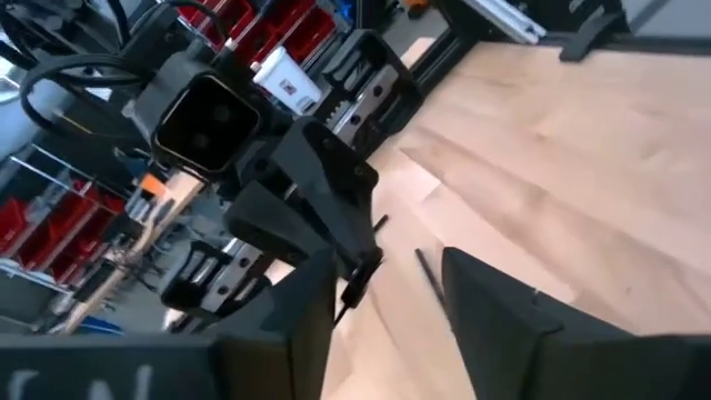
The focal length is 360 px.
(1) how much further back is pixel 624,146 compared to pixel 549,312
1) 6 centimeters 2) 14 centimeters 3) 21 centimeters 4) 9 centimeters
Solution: 3)
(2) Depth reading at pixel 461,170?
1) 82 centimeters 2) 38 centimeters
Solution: 2)
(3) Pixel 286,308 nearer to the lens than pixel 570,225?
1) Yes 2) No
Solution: 1)
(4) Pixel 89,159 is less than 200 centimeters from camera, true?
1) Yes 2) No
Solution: 2)
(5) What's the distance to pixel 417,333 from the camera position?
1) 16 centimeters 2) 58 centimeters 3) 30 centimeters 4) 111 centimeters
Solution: 3)
